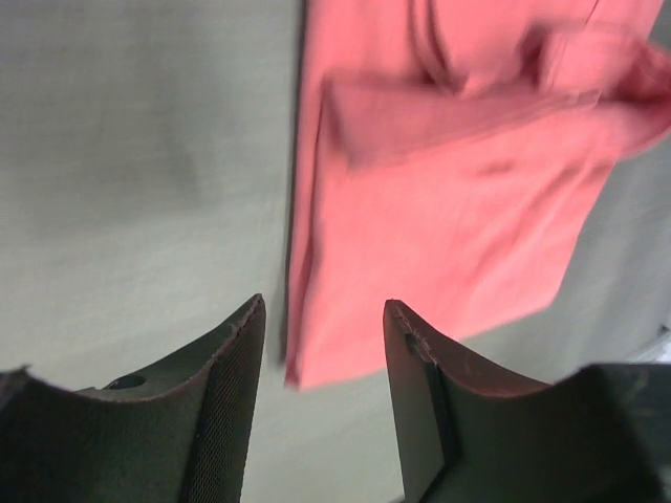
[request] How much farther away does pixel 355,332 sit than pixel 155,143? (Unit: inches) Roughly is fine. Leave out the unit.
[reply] 3
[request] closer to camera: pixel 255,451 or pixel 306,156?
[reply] pixel 306,156
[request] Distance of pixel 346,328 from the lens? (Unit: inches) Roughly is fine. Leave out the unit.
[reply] 9
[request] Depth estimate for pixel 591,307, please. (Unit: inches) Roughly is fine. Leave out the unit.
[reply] 19
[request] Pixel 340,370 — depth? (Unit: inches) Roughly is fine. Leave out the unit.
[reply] 10
